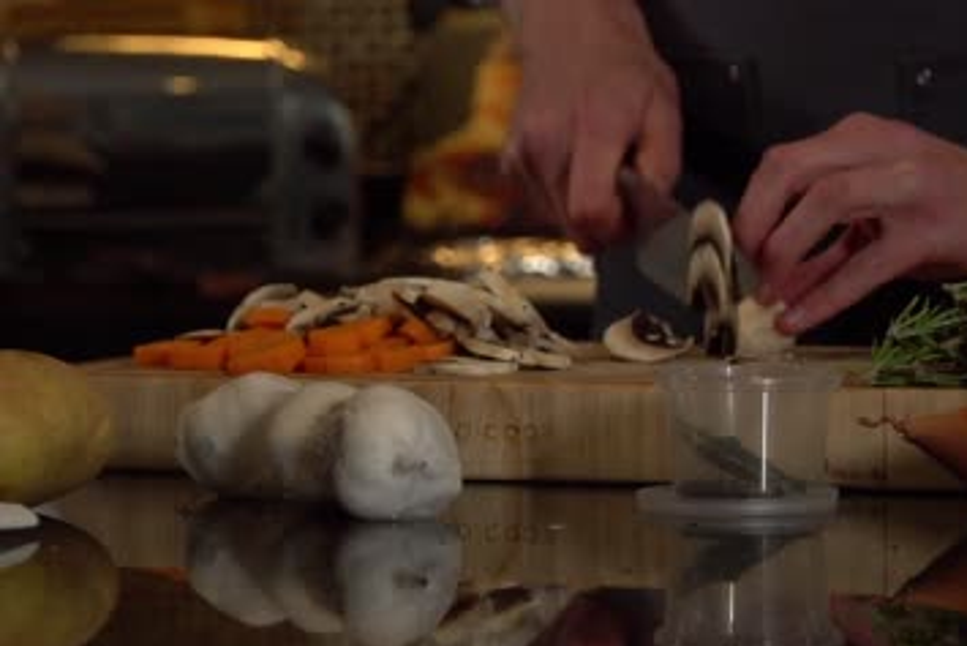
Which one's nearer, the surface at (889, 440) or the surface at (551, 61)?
The surface at (889, 440).
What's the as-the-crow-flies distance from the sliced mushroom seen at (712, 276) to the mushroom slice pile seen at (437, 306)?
13 cm.
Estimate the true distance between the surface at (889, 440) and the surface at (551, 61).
45 cm.
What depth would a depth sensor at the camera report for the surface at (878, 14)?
206 cm.
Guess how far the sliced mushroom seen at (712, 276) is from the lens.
189 cm.
